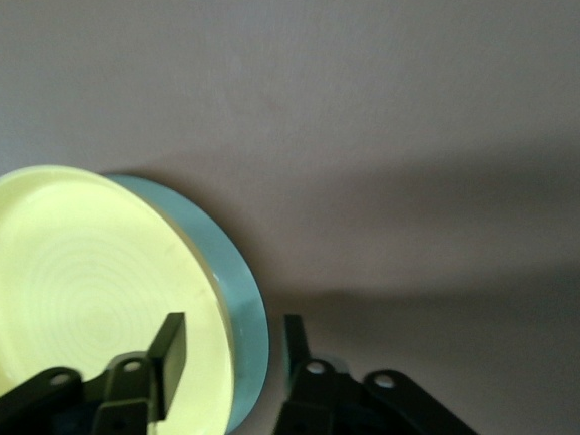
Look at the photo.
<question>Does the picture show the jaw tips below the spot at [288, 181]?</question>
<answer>yes</answer>
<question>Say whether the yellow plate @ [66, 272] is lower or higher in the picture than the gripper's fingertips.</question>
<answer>higher</answer>
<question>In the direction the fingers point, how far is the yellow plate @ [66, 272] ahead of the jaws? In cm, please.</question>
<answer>7.8</answer>
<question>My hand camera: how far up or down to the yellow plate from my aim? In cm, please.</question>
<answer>up: 0.4</answer>
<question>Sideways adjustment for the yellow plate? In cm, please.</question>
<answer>left: 11.0</answer>
